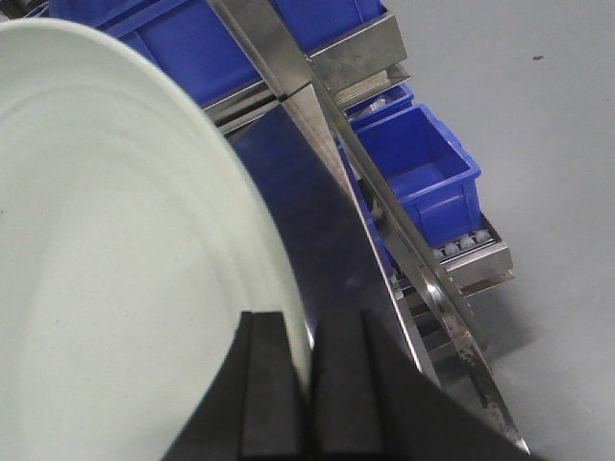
1. Between the surface at (216, 378) and the surface at (334, 58), what's the distance?
About 25.0 inches
2. The green plate at (116, 250) or the surface at (558, 32), which one's closer?
The green plate at (116, 250)
3. How far from the camera would you say the surface at (216, 378) is?
About 3.4 inches
4. whats closer to the camera the surface at (577, 273) or the surface at (392, 24)
The surface at (392, 24)
5. Is the gap between the camera and the surface at (571, 58) smaller than 26 inches? Yes or no?
No
6. Determine the distance from the surface at (496, 77) to the green plate at (116, 250).
About 68.5 inches
7. how far away is the surface at (558, 32) from the surface at (577, 273)
About 42.9 inches
